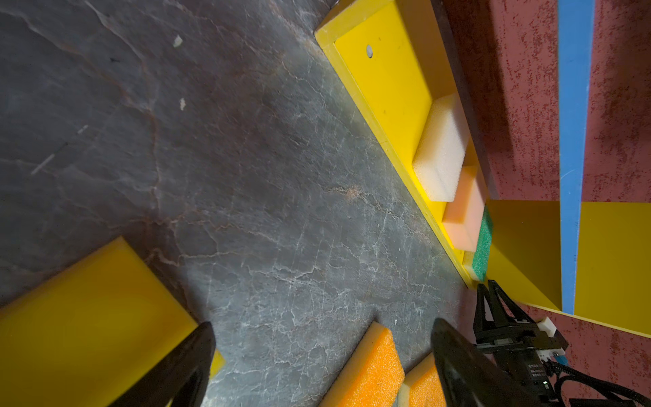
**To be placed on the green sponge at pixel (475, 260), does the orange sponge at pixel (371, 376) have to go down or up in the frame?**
up

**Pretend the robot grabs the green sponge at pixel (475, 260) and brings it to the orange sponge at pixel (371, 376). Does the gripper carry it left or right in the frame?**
left

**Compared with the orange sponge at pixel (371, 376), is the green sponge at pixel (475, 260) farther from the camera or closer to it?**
farther

